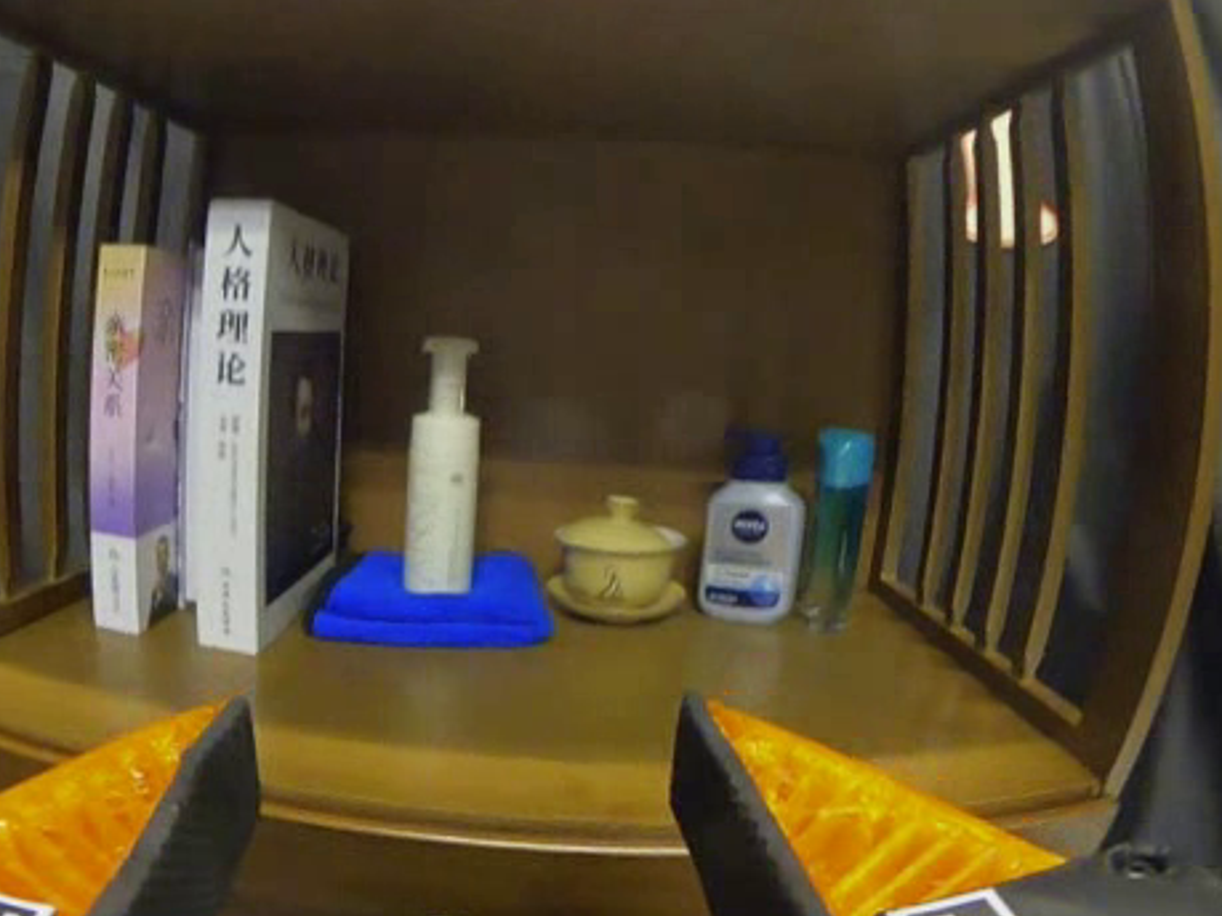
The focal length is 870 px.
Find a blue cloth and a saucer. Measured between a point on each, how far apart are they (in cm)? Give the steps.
Blue cloth: at (379, 616), depth ≈ 46.2 cm
Saucer: at (616, 616), depth ≈ 50.1 cm
Difference across the image ≈ 13.7 cm
Depth difference = 50.1 - 46.2 = 3.9 cm
Distance = sqrt(difference across the image^2 + depth difference^2) = sqrt(13.7^2 + 3.9^2) = 14.2 cm
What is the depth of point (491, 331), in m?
0.62
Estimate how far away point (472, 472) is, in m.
0.53
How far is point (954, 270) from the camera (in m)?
0.49
